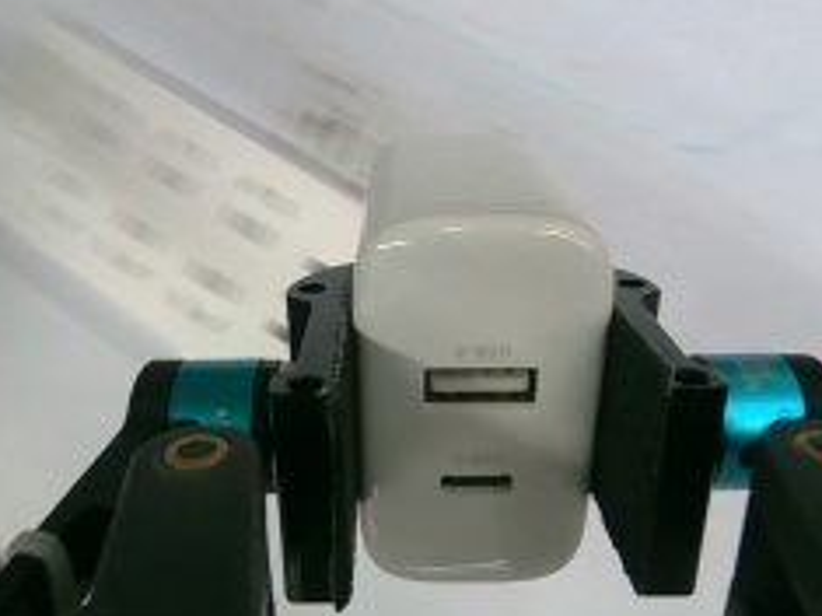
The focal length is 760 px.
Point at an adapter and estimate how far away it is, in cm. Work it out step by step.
Pixel: (480, 302)
Edges: (362, 358), (603, 358)
Apparent size = 603 - 362 = 241 px
Real size ~ 3.1 cm
Depth = focal length * real size / apparent size = 760 * 3.1 / 241 = 9.8 cm
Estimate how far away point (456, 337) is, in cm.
9.5
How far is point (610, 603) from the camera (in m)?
0.272
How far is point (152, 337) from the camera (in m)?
0.337
